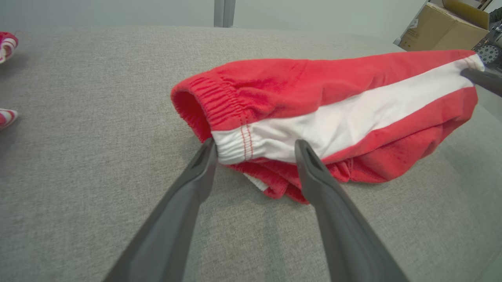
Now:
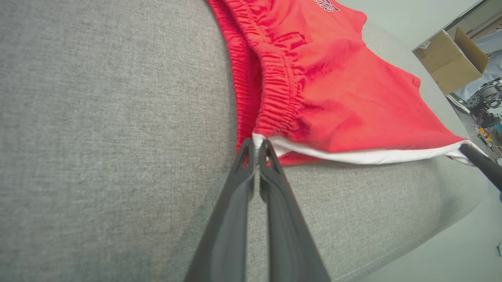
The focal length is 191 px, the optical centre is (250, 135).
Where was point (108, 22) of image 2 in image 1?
[40, 208]
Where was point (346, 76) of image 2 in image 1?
hidden
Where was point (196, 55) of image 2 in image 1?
[130, 204]
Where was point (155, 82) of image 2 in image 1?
[89, 261]
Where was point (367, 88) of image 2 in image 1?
hidden
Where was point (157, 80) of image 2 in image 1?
[90, 258]
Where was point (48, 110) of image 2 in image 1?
out of view
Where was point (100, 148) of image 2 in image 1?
out of view
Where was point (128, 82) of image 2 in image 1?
[62, 273]
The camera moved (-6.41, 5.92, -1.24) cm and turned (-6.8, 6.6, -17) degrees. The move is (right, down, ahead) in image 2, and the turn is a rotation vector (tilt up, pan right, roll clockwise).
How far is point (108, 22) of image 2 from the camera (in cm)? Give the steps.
Match in image 1: (40, 208)
Lens distortion: too large to triangulate
Estimated depth ≈ 10.9 cm
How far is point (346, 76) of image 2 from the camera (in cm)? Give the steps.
Match in image 1: hidden, so can't triangulate
Estimated depth ≈ 20.1 cm
